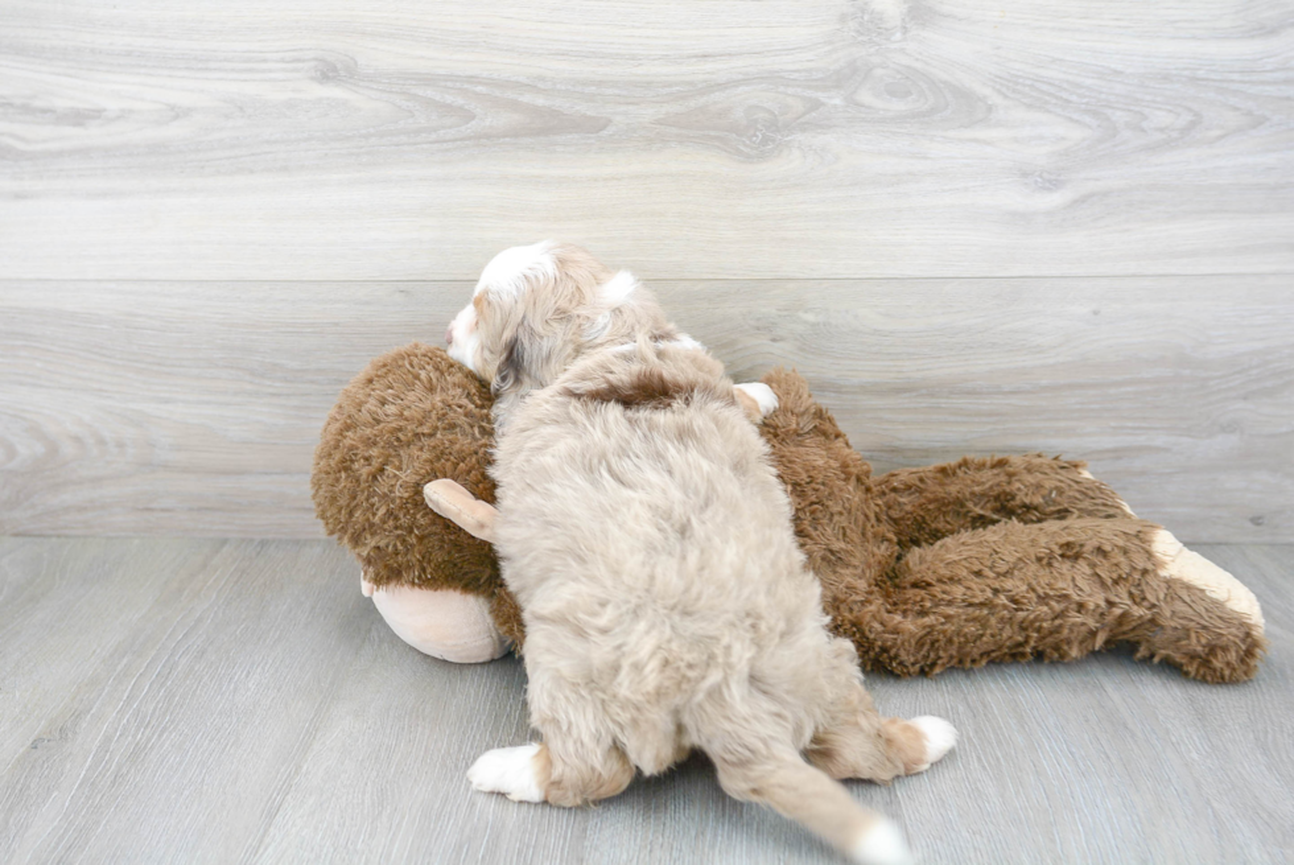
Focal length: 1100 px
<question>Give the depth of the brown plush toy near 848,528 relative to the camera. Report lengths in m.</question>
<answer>0.680</answer>
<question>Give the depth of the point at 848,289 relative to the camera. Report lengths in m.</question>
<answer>0.735</answer>
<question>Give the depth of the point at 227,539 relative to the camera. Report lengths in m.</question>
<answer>0.836</answer>
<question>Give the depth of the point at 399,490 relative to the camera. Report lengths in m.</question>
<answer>0.625</answer>
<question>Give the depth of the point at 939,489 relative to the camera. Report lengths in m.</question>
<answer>0.725</answer>
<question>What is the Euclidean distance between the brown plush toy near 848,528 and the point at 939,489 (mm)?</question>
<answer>85</answer>
